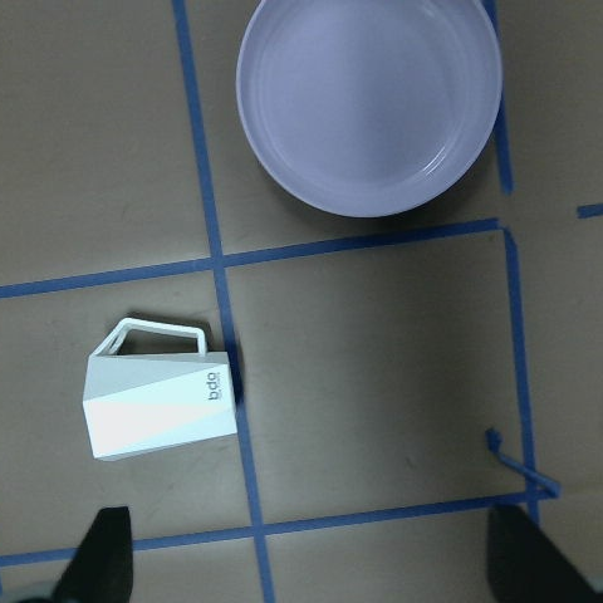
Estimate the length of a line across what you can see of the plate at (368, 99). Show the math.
True size ≈ 19.5 cm
Edges: (239, 108), (498, 108)
Size in pixels = 498 - 239 = 259 px
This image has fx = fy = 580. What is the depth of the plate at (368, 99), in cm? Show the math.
Depth = focal length * true size / size in pixels = 580 * 19.5 / 259 = 43.7 cm
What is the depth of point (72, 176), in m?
0.47
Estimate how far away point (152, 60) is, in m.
0.46
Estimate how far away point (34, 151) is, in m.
0.47
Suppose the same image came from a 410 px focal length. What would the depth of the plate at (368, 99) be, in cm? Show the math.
Depth = focal length * true size / size in pixels = 410 * 19.5 / 259 = 30.9 cm
